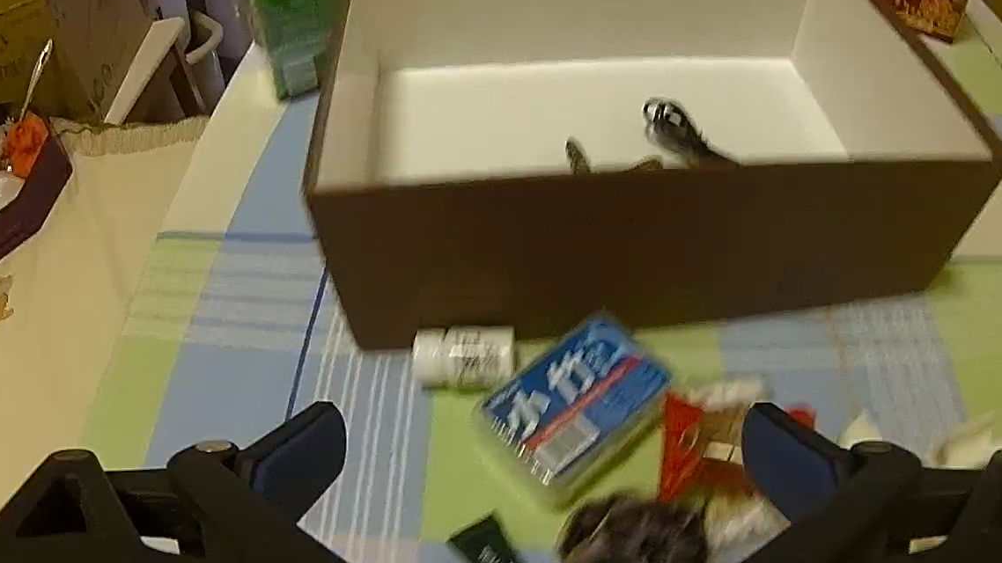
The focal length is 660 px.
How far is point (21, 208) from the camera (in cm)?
69.4
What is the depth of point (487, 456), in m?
0.293
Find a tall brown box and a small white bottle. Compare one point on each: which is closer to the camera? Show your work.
Tall brown box: pixel (487, 49), depth ≈ 47.1 cm
Small white bottle: pixel (467, 355), depth ≈ 30.1 cm
Comparison: 30.1 < 47.1
Answer: small white bottle
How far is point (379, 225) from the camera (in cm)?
25.5
